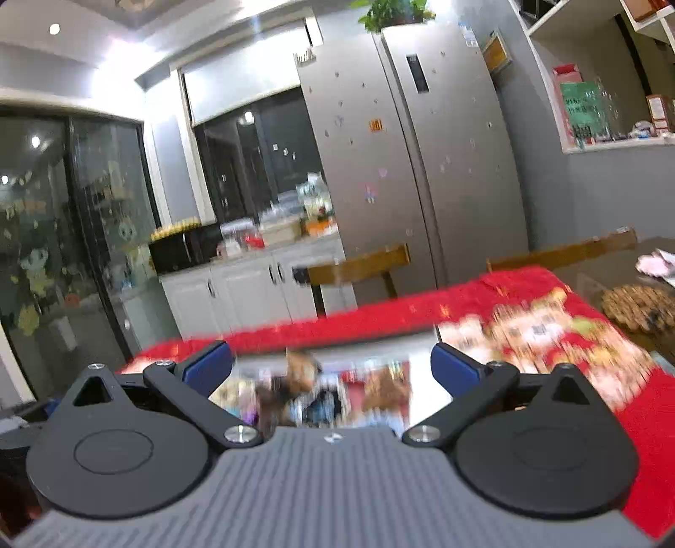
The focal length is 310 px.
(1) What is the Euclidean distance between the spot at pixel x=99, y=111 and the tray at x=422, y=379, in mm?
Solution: Approximately 2456 mm.
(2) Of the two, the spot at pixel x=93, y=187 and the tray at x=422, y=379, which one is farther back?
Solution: My answer is the spot at pixel x=93, y=187.
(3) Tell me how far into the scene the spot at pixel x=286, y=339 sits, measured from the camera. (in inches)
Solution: About 22.8 in.
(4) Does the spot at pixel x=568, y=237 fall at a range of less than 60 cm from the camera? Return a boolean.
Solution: false
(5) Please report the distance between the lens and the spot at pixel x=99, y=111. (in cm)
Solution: The camera is 154.4 cm from the spot at pixel x=99, y=111.
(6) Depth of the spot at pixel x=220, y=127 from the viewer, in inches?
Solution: Roughly 87.1 in from the viewpoint.
